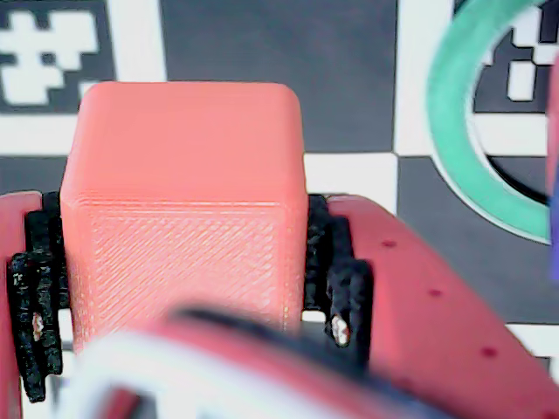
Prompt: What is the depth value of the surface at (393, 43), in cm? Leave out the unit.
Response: 17

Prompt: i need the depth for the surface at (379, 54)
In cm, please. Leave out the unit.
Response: 17

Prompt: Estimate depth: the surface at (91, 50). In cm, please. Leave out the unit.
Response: 17

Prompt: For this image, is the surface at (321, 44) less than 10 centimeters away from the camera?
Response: no

